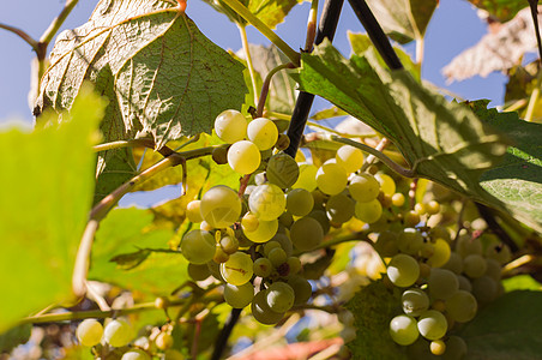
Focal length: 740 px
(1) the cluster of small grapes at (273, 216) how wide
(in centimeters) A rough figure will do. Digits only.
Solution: 6
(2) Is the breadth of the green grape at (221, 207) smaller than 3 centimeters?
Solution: yep
